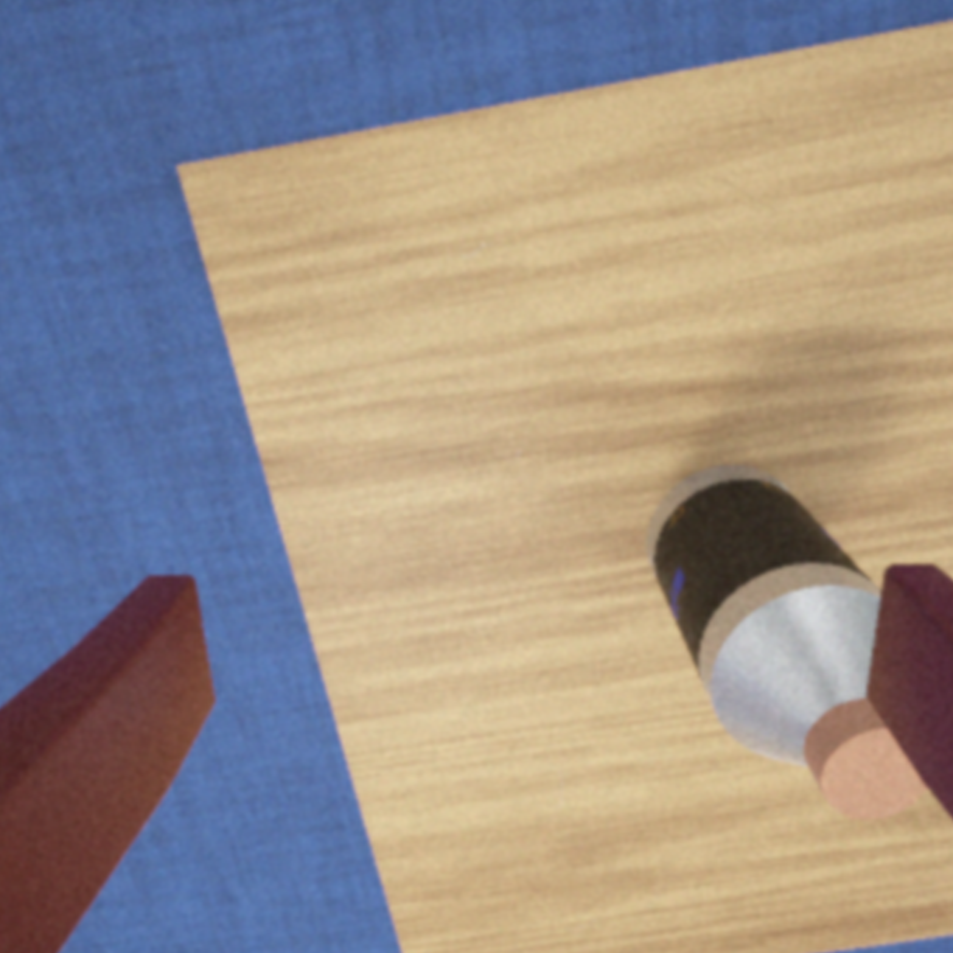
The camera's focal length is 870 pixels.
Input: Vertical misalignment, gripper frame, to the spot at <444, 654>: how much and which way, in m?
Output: Should be 0.145 meters down.
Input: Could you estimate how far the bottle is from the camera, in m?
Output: 0.254 meters from the camera.
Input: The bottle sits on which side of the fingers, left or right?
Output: Right, as far as I can tell.
